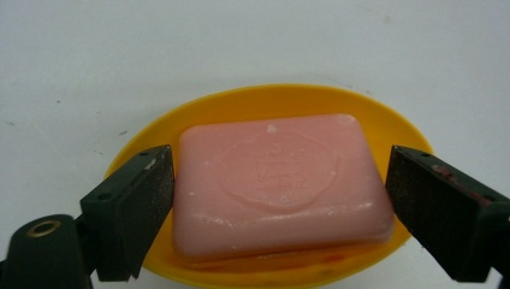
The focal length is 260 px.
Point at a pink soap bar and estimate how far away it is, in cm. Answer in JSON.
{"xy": [280, 192], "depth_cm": 9.6}
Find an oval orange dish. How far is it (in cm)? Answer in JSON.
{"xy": [307, 269], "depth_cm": 9.5}
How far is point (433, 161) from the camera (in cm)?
7.7
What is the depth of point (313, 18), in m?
0.200
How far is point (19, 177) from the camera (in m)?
0.139
